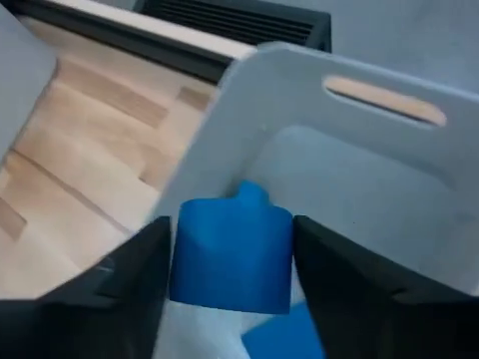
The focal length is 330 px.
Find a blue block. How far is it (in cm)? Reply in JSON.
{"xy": [233, 247], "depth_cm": 8.5}
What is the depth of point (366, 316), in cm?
6.6
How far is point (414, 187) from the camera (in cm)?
19.2
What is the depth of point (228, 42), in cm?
26.1
